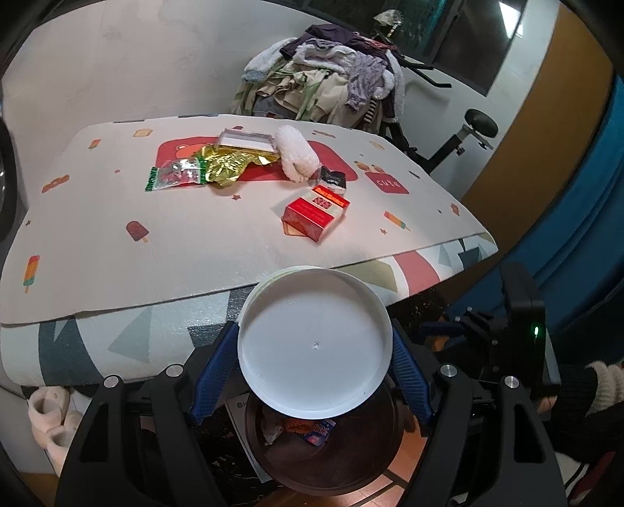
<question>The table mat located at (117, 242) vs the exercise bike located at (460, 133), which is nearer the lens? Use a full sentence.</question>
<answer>Checking the table mat located at (117, 242) against the exercise bike located at (460, 133), the one with less depth is the table mat.</answer>
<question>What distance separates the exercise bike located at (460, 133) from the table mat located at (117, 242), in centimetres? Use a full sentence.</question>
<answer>The vector from the exercise bike located at (460, 133) to the table mat located at (117, 242) has a length of 139.2 cm.</answer>
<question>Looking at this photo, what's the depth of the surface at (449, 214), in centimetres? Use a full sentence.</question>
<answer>Along the camera's viewing axis, the surface at (449, 214) is 50.0 cm out.</answer>
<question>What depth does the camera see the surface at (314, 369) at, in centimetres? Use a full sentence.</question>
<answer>The surface at (314, 369) sits 10.1 cm from the camera.</answer>
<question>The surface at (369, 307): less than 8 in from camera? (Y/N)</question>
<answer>Y</answer>
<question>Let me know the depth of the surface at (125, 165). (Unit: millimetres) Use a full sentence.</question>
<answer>The surface at (125, 165) is at a depth of 285 mm.</answer>
